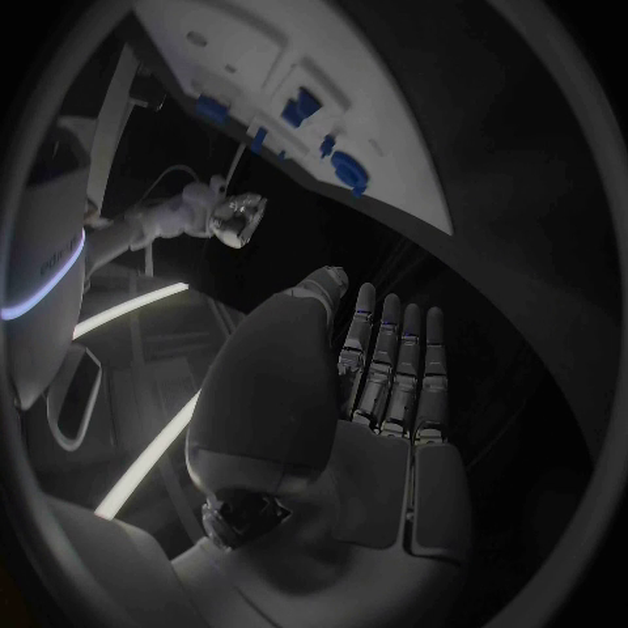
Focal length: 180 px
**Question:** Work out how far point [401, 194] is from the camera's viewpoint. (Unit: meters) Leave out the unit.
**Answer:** 0.186

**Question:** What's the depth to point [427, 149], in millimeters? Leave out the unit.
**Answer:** 95

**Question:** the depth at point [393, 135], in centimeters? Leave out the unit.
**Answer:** 10.7

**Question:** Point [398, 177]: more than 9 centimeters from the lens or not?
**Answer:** yes

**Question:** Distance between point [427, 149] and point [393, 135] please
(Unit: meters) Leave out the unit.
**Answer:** 0.029

